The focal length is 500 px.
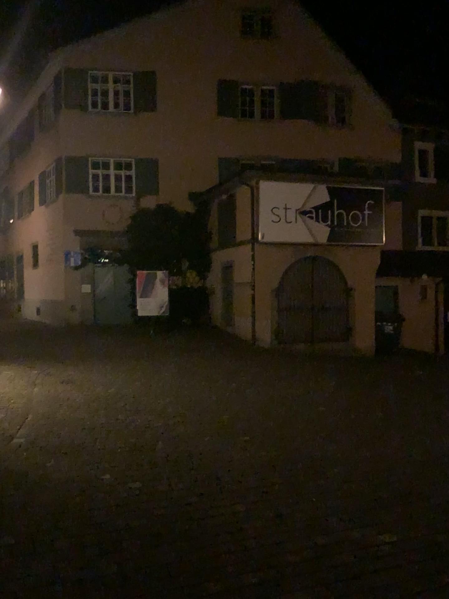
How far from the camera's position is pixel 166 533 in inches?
116

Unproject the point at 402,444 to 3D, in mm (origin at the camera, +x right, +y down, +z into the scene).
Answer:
(1733, 1469, 4828)

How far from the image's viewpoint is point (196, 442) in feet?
15.4

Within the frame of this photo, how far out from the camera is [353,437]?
16.4 feet

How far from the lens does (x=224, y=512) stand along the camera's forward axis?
10.7 feet

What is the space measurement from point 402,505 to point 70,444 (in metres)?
2.76

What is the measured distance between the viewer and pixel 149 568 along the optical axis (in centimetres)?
257

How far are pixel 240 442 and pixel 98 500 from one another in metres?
1.73

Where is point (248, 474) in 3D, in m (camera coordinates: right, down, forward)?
(0.19, 1.44, 3.94)

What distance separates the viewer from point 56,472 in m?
3.77

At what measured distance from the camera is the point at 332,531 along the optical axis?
121 inches

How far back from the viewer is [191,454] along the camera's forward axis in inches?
171

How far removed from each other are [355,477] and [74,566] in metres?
2.31

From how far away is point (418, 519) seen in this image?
10.9ft

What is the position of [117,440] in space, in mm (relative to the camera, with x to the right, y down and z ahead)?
(-981, 1351, 4582)
